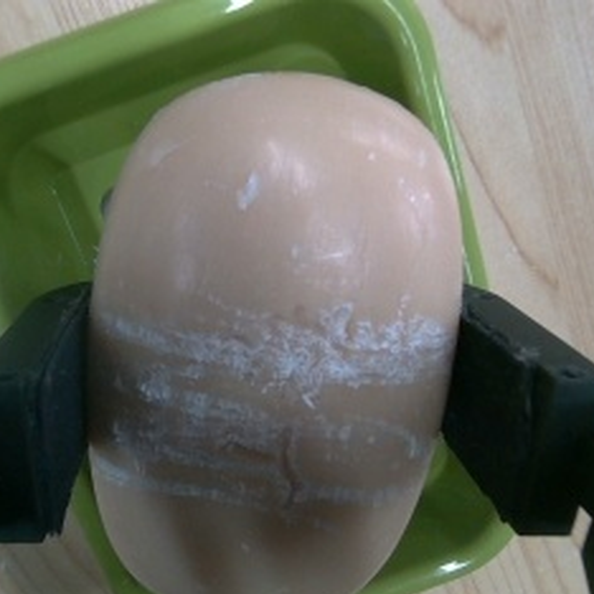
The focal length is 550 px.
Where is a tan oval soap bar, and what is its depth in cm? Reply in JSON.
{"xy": [277, 288], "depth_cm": 7.2}
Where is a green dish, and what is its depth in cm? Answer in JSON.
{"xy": [34, 128], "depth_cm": 10.3}
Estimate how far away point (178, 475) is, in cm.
8.2
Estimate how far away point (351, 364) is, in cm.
7.5
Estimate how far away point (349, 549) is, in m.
0.083
